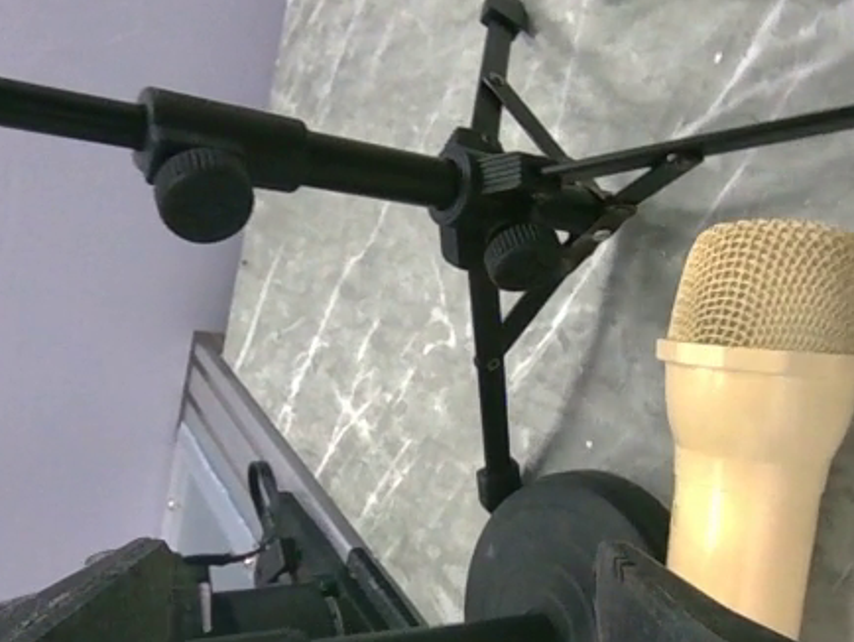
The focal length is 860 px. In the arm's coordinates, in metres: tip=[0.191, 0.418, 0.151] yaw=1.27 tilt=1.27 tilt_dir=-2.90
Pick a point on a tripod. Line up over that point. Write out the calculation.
Tripod: pixel (522, 207)
Spot straight below the gripper: (785, 546)
Error right in the image ≈ -0.046 m
Error up in the image ≈ 0.090 m
Image right, in the arm's axes = (cos(yaw), sin(yaw)) = (cos(1.27), sin(1.27)) = (0.296, 0.955)
Image up, in the arm's axes = (-sin(yaw), cos(yaw)) = (-0.955, 0.296)
Move = error right × image right + error up × image up = -0.046 × (0.296, 0.955) + 0.090 × (-0.955, 0.296) = (-0.100, -0.017) m
Target = tip + move = (0.191, 0.418) + (-0.100, -0.017) = (0.091, 0.401) m
Length of the move = √((-0.100)² + (-0.017)²) = 0.101 m
Already lined up (within 0.02 m)? 0.101 ≥ 0.02, so no
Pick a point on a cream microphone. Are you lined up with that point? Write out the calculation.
Cream microphone: pixel (764, 349)
Spot straight below the gripper: (785, 546)
Error right in the image ≈ 0.010 m (measured parallel to the ground, though from here the point appears left of the landing spot)
Error up in the image ≈ 0.044 m
Image right, in the arm's axes = (cos(yaw), sin(yaw)) = (cos(1.27), sin(1.27)) = (0.296, 0.955)
Image up, in the arm's axes = (-sin(yaw), cos(yaw)) = (-0.955, 0.296)
Move = error right × image right + error up × image up = 0.010 × (0.296, 0.955) + 0.044 × (-0.955, 0.296) = (-0.039, 0.023) m
Target = tip + move = (0.191, 0.418) + (-0.039, 0.023) = (0.152, 0.441) m
Length of the move = √((-0.039)² + 0.023²) = 0.045 m
Lined up (within 0.02 m)? 0.045 ≥ 0.02, so no
